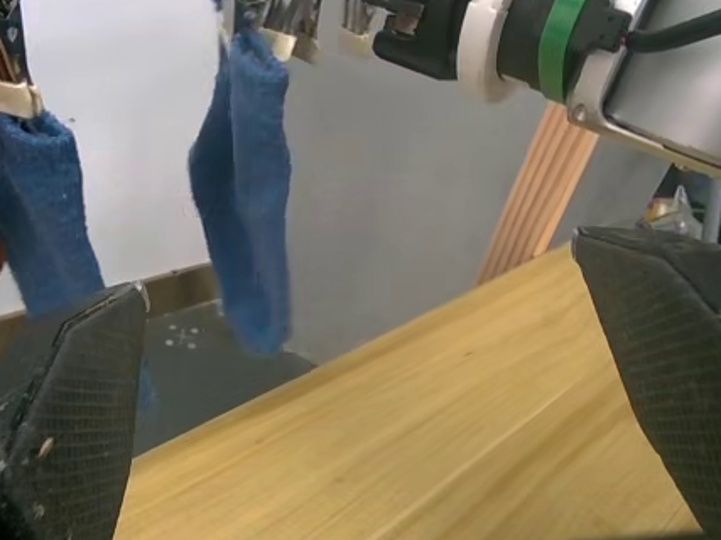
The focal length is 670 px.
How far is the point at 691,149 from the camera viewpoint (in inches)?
7.75

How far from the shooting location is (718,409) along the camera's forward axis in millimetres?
73

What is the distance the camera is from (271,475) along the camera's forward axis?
13.11 inches

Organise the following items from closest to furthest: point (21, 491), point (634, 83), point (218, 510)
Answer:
point (21, 491), point (634, 83), point (218, 510)

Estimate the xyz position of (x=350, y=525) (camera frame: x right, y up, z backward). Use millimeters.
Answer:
(-5, -121, -321)

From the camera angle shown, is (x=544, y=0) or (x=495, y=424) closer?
(x=544, y=0)

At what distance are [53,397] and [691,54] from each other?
19.0 cm

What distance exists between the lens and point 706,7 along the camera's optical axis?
0.185 meters

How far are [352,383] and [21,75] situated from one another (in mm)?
250

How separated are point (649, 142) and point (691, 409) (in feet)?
0.478

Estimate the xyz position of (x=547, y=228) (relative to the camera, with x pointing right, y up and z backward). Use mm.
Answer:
(155, 35, -559)

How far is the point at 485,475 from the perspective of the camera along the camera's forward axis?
0.368 metres

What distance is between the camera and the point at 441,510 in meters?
0.342

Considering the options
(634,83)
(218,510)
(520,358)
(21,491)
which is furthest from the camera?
(520,358)

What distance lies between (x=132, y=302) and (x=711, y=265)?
7.9 centimetres

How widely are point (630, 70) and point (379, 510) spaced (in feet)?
0.764

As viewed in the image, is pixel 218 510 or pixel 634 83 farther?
pixel 218 510

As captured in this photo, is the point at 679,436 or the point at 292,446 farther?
the point at 292,446

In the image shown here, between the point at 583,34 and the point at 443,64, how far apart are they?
4.6 centimetres

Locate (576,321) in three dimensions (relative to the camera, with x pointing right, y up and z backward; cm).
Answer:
(15.5, -3.6, -49.0)

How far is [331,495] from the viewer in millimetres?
332

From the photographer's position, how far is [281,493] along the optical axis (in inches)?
12.81

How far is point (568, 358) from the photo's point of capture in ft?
1.504
